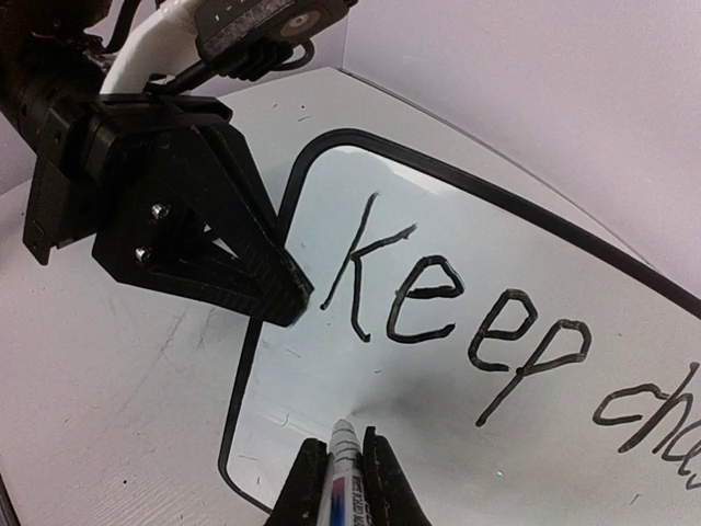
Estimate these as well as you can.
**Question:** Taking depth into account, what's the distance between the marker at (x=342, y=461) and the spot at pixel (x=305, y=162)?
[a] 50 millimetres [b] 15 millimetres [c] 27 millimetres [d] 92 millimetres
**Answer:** [d] 92 millimetres

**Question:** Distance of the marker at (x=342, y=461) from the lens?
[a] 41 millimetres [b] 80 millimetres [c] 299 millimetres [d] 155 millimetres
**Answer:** [b] 80 millimetres

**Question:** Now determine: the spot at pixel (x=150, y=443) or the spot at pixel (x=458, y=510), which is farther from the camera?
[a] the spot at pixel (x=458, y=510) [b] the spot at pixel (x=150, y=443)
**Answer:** [b] the spot at pixel (x=150, y=443)

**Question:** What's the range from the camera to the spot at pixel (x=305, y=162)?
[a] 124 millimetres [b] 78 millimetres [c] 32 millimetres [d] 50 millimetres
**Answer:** [a] 124 millimetres

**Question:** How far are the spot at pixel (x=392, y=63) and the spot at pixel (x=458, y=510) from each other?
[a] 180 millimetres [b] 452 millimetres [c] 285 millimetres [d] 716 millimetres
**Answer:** [d] 716 millimetres

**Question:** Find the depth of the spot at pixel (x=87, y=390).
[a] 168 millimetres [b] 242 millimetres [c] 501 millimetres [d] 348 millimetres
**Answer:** [b] 242 millimetres

